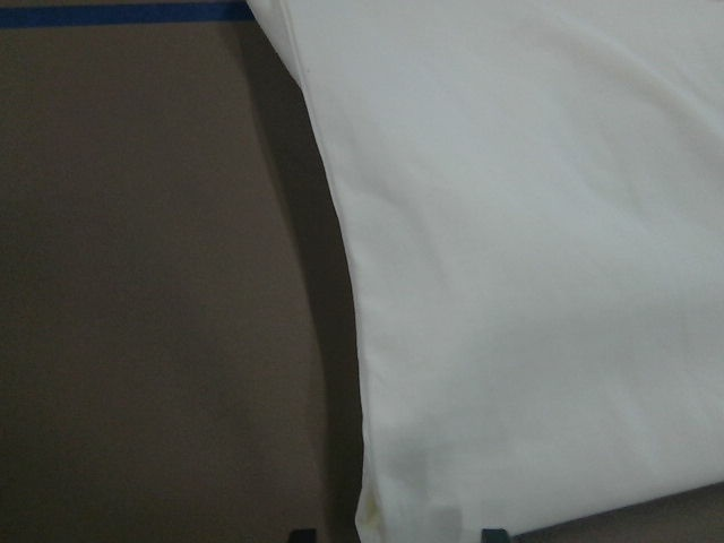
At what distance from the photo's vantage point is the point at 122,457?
0.542 feet

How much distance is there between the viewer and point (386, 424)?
179mm

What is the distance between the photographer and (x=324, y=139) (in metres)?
0.21

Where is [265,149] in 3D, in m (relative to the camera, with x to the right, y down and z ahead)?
(-0.038, -0.049, 0.208)

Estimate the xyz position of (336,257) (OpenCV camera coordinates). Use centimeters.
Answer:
(-1.0, -0.7, 19.8)

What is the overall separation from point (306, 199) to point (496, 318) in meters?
0.09

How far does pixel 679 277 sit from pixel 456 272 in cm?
9.8

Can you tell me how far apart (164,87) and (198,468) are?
0.14 metres

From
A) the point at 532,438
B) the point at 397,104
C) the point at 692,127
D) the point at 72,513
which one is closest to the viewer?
the point at 72,513

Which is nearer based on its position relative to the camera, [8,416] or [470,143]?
[8,416]

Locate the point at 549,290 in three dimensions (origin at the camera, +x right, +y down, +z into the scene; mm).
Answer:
(74, 6, 208)

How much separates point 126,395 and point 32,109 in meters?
0.12

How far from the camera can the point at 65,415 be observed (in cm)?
16.6

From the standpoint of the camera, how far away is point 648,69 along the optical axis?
252 mm

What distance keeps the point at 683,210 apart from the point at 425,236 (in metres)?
0.12

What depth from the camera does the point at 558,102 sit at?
9.45 inches

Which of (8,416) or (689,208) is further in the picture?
(689,208)

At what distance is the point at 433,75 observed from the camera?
0.23m

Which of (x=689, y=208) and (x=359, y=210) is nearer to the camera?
(x=359, y=210)

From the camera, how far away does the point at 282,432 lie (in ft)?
0.58

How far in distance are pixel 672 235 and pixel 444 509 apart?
0.15 meters

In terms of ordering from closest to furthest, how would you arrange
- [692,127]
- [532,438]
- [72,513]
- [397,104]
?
[72,513]
[532,438]
[397,104]
[692,127]

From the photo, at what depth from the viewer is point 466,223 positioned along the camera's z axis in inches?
8.32
